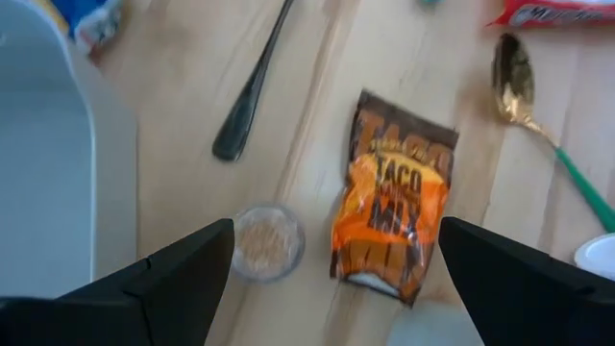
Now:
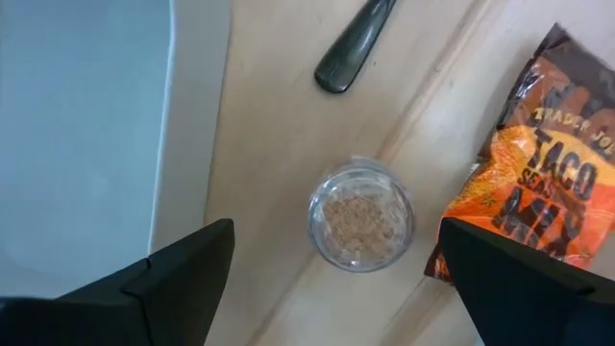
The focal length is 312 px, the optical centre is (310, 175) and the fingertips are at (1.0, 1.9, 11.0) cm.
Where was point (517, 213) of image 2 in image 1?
[381, 214]
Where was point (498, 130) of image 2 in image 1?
[351, 161]
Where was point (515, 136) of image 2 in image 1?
[363, 162]
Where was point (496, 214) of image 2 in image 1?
[368, 219]
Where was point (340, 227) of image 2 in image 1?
[249, 248]
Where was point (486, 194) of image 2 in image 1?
[357, 206]
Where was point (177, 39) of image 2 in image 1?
[96, 131]
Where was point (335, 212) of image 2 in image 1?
[242, 238]
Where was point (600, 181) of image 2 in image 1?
[424, 178]
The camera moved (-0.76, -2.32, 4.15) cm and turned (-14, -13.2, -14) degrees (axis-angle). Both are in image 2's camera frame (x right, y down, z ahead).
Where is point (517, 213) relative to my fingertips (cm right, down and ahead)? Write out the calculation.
Same point in image 1: (381, 214)
Lens distortion: small
Without the rotation = (381, 214) rotated by (14, 13.2, 14) degrees = (458, 164)
Disparity in x = 458 - 517 = -59 px
Pixels from centre = 458 - 310 = 148 px
Depth = (focal length × move right - pixels from centre × move ahead) / disparity = (312 × (-0.76) - 148 × 4.15) / (-59) = (-237.12 - 614.2) / (-59) = -851.32 / (-59) = 14.4 cm
Right of the camera ≈ 9.7 cm
Down from the camera ≈ 1.8 cm
Offset = (right, down, depth) - fingertips = (9.7, 1.8, 14.4) - (1.0, 1.9, 11.0) = (8.7, -0.1, 3.4) cm
Would closing now pinch that exact spot? no
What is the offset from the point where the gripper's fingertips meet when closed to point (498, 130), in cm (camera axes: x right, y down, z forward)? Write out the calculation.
Same point in image 1: (351, 161)
Lens distortion: small
Without the rotation = (351, 161) rotated by (14, 13.2, 14) degrees = (443, 100)
Disparity in x = 443 - 498 = -55 px
Pixels from centre = 443 - 310 = 133 px
Depth = (focal length × move right - pixels from centre × move ahead) / disparity = (312 × (-0.76) - 133 × 4.15) / (-55) = (-237.12 - 551.95) / (-55) = -789.07 / (-55) = 14.3 cm
Right of the camera = (x - centre x) × depth / focal length = (498 - 310) × 14.3 / 312 = 8.6 cm
Down from the camera = (y - centre y) × depth / focal length = (130 - 175) × 14.3 / 312 = -2.1 cm
Offset = (right, down, depth) - fingertips = (8.6, -2.1, 14.3) - (1.0, 1.9, 11.0) = (7.6, -4.0, 3.3) cm
Would closing now pinch that exact spot? no
